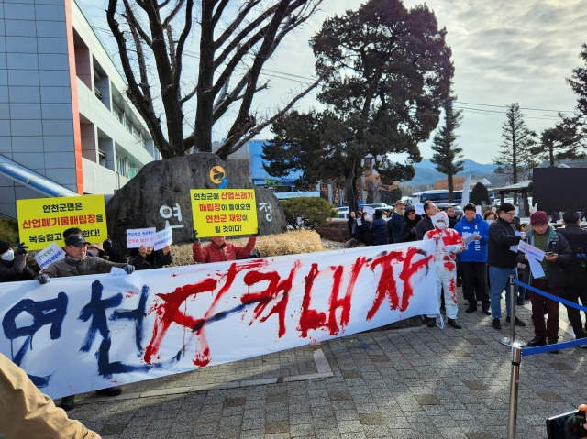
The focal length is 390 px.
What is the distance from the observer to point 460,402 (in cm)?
367

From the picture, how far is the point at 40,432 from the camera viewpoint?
1421mm

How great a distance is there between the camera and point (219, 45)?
36.0 ft

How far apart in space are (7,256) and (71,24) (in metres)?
15.5

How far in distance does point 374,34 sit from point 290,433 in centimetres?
2826

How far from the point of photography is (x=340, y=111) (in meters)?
27.8

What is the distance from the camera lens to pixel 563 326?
19.6 ft

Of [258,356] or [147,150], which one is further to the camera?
[147,150]

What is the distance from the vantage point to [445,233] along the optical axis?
6051 mm

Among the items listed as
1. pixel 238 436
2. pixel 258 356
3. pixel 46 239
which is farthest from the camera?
pixel 46 239

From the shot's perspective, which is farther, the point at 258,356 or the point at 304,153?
the point at 304,153

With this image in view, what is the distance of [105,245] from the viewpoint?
690 cm

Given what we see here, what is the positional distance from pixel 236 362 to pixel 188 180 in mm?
5139

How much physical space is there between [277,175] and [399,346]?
25641 mm

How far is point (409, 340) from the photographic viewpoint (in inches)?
212

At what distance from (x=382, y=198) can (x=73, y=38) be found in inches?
2302

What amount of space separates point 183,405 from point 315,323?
1751 millimetres

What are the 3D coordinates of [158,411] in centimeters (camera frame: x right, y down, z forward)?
(-129, 183, 375)

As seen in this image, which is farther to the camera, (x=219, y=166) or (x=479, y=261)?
(x=219, y=166)

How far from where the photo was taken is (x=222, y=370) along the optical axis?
4727 millimetres

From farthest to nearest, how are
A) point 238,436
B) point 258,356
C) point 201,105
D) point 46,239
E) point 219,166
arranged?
point 201,105 > point 219,166 > point 46,239 > point 258,356 > point 238,436

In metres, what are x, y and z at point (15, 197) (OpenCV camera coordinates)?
(-10.47, -0.83, 14.76)

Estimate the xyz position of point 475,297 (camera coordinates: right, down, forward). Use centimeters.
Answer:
(326, 140, 703)
